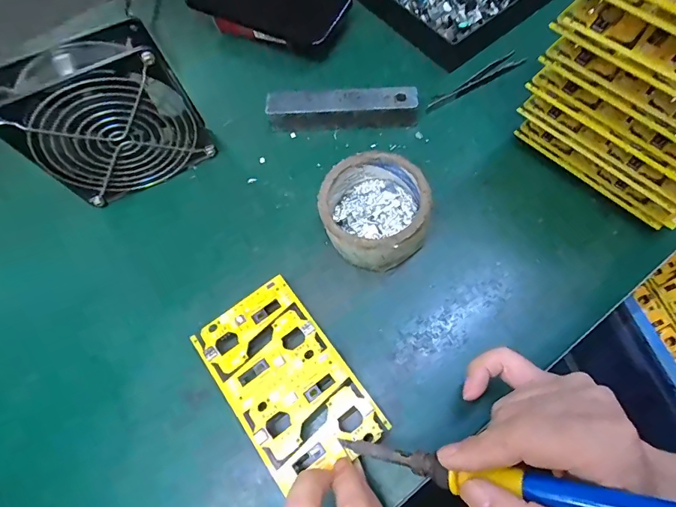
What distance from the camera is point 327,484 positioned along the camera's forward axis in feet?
0.809

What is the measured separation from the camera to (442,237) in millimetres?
349

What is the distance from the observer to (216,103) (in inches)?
17.22

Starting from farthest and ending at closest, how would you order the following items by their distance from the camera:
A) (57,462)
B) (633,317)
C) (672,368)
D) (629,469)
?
(633,317)
(672,368)
(57,462)
(629,469)

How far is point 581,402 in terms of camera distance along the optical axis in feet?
0.671

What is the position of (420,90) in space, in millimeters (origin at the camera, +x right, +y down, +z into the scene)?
(81, -158, 399)

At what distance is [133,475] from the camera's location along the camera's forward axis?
310mm

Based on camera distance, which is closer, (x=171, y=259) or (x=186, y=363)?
(x=186, y=363)

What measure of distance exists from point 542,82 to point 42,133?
1.190 ft

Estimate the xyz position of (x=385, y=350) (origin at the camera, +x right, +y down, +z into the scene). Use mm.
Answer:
(37, 74, 316)

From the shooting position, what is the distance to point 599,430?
0.617ft

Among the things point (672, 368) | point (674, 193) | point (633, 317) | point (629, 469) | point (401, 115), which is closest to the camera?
point (629, 469)

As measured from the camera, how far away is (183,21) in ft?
1.610

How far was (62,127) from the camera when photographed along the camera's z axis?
1.057 ft

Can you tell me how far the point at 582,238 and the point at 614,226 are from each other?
2.9 cm

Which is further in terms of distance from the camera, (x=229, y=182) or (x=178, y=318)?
(x=229, y=182)

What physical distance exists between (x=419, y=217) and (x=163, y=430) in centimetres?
24.4

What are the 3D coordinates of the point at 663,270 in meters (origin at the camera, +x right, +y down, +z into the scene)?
(0.526, 0.027, 0.625)

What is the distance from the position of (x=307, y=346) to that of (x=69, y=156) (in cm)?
23.3

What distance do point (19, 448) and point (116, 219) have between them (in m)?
0.189

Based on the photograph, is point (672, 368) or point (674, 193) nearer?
point (674, 193)

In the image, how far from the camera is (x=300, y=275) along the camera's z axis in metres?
0.349

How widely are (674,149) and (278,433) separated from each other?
1.060 ft
